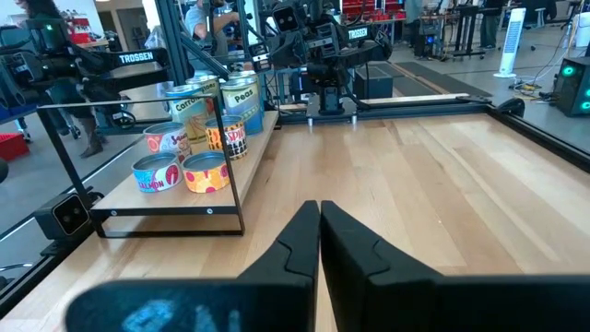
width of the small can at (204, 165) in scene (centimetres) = 6
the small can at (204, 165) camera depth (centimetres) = 40
